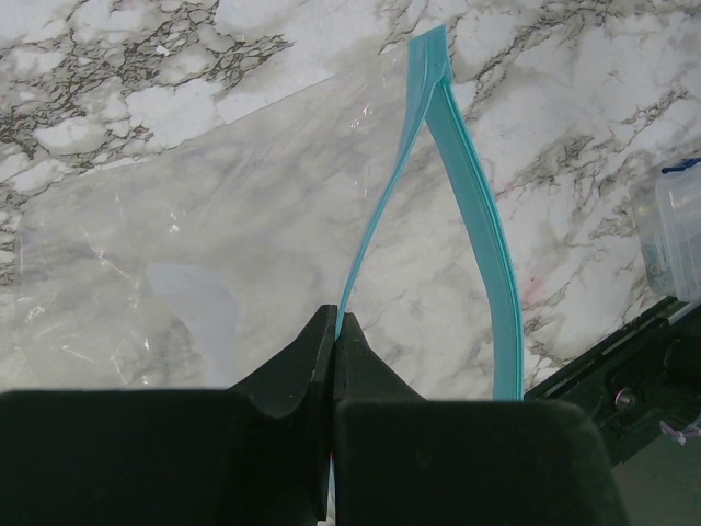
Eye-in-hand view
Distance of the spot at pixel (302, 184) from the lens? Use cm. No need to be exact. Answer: I'd estimate 33 centimeters.
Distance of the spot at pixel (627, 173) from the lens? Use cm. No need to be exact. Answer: I'd estimate 45 centimeters.
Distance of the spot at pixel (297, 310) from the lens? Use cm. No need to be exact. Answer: I'd estimate 34 centimeters.
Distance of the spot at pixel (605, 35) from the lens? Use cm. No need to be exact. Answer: I'd estimate 42 centimeters.
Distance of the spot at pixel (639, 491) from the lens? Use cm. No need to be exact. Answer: I'd estimate 50 centimeters.
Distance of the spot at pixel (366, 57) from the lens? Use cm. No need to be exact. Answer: I'd estimate 34 centimeters.
